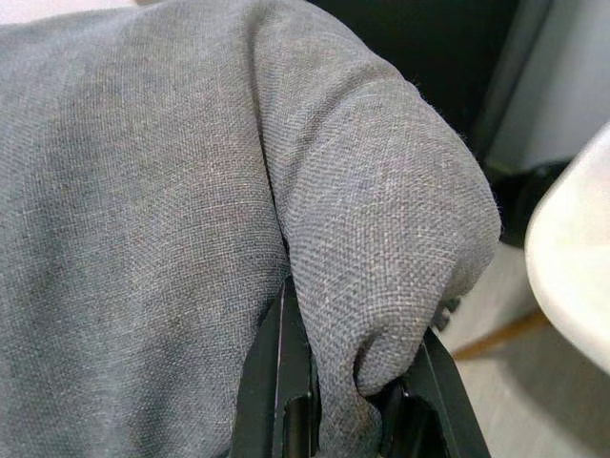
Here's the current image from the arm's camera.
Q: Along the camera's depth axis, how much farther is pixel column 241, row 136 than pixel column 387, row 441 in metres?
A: 0.041 metres
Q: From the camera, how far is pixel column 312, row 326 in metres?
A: 0.072 metres
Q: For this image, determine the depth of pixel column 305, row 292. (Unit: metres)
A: 0.076 metres
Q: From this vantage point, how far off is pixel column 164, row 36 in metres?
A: 0.131 metres
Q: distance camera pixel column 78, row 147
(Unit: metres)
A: 0.105 metres
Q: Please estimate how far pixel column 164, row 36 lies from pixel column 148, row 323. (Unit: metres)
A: 0.097 metres
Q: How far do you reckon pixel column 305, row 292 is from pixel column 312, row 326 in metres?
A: 0.007 metres
